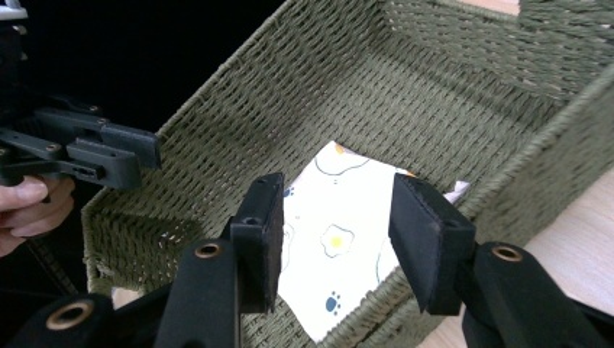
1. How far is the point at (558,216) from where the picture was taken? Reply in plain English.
Measured from the camera, the point at (558,216) is 0.222 m away.
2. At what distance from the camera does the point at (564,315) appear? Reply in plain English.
In camera coordinates, the point at (564,315) has a depth of 0.051 m.
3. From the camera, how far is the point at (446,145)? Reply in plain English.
The depth of the point at (446,145) is 0.281 m.
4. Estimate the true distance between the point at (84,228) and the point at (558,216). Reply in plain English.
Between the point at (84,228) and the point at (558,216), the distance is 0.393 m.
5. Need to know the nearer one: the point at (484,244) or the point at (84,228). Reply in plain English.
Between the point at (484,244) and the point at (84,228), the one closer to the camera is the point at (484,244).
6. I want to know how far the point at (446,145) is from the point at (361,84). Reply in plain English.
Going straight from the point at (446,145) to the point at (361,84) covers 0.132 m.
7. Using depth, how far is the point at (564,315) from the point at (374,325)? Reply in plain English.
Taking depth into account, the point at (564,315) and the point at (374,325) are 0.106 m apart.
